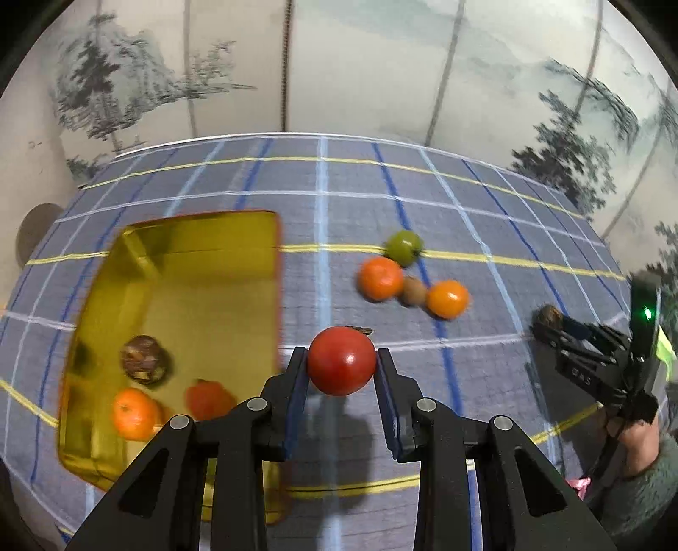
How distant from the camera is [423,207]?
33.7 cm

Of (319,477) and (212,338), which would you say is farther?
(212,338)

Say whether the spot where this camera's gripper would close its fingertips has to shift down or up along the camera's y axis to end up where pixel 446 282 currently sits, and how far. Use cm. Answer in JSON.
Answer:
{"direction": "up", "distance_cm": 3.9}

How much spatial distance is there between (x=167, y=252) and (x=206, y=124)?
93.0 centimetres

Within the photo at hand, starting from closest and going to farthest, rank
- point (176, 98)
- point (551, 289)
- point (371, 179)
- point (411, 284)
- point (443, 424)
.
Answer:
point (443, 424), point (411, 284), point (551, 289), point (371, 179), point (176, 98)

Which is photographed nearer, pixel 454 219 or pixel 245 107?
pixel 454 219

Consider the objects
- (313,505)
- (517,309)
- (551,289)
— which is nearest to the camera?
(313,505)

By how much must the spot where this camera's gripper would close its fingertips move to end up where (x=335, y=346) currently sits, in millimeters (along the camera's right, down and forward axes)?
(-1, -11, -27)

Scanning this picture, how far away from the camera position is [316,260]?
255 mm

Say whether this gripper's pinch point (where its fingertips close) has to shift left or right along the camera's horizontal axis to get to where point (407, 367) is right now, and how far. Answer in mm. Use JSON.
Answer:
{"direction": "right", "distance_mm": 54}

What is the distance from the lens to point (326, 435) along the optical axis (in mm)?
158

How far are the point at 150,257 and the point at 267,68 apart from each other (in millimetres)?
750

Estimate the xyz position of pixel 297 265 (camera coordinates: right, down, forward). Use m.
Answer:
(-0.041, -0.021, 0.249)

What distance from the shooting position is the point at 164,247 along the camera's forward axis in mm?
229

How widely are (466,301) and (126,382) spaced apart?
0.306 meters

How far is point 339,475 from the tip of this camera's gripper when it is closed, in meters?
0.093

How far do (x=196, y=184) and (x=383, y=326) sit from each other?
0.335 metres

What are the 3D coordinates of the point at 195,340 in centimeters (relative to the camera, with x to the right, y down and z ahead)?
(-11.9, 4.5, 18.9)

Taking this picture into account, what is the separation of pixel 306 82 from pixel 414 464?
900 millimetres

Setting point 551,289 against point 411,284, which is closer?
point 411,284

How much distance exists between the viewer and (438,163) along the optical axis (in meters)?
0.450

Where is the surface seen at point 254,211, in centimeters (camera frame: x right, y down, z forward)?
(-7.7, -6.8, 21.7)

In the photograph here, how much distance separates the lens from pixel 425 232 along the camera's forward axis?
0.302m

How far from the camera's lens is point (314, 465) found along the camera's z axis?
144 mm

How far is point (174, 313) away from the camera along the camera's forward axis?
0.658 feet

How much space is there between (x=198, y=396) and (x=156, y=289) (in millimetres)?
136

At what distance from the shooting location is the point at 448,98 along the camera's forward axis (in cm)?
63.1
